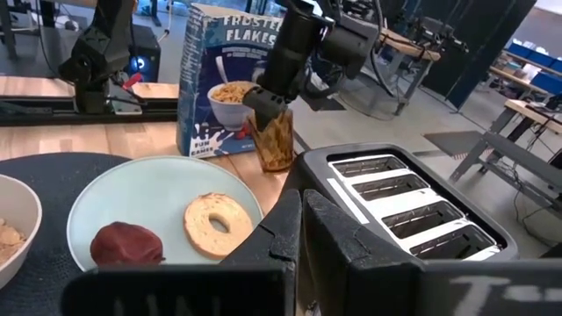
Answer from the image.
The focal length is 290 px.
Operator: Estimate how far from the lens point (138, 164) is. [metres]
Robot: 0.47
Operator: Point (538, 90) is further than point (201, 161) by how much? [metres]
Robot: 3.32
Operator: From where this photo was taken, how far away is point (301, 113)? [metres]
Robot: 2.83
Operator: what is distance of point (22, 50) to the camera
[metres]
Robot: 2.12
